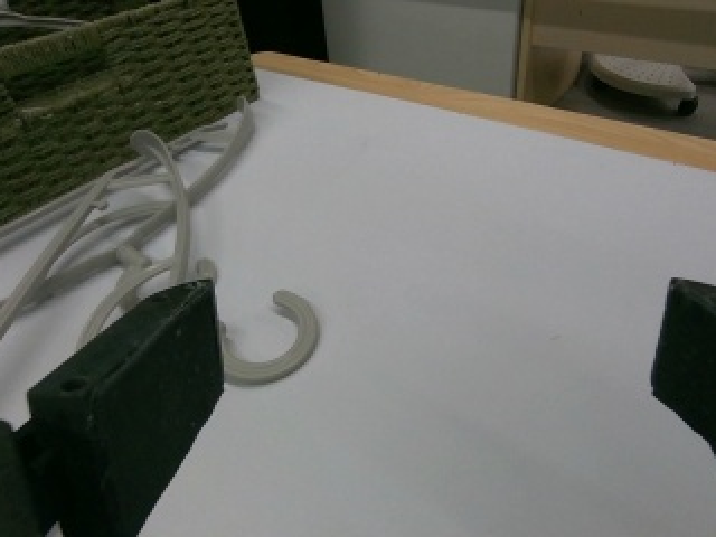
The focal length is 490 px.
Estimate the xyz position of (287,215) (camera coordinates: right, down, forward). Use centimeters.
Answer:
(-5.4, -4.1, 38.0)

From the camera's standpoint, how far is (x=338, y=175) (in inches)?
16.37

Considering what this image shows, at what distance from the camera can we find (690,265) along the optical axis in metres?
0.289

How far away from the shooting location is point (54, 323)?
0.322 meters

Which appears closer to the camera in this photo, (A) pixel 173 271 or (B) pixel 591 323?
(B) pixel 591 323

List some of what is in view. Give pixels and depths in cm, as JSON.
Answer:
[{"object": "basket", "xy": [54, 101], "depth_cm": 40.6}, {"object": "hook", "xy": [309, 336], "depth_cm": 28.2}]

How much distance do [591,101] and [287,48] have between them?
1.086 m

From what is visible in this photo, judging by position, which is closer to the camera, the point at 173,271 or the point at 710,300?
the point at 710,300

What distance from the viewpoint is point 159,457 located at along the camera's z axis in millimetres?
75

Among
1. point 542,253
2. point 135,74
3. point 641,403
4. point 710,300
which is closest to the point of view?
point 710,300

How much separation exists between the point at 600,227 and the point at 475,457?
195 millimetres

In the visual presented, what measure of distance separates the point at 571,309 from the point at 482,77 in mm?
1387

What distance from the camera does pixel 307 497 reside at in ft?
0.711

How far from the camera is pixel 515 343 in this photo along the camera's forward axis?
0.864ft

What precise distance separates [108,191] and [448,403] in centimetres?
35.3

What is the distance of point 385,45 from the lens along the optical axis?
162.2cm

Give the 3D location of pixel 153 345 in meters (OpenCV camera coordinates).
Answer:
(-0.030, 0.011, 0.074)

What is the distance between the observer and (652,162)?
1.234 feet
